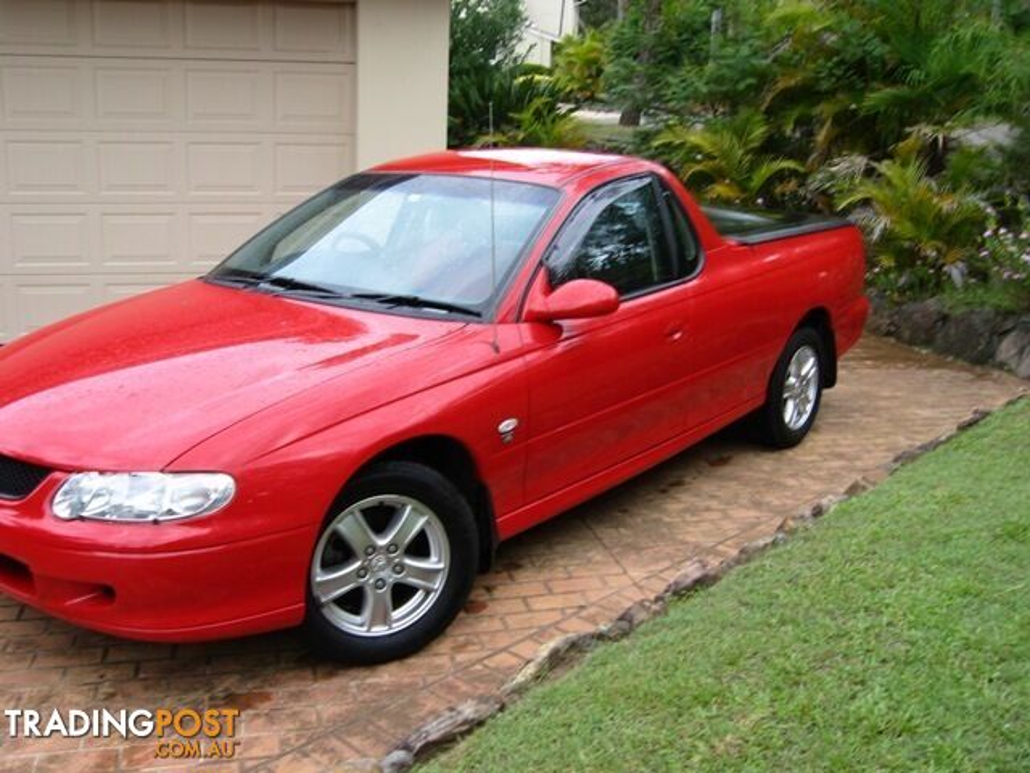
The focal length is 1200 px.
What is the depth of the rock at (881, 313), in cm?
1027.3
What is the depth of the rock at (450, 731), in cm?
344.5
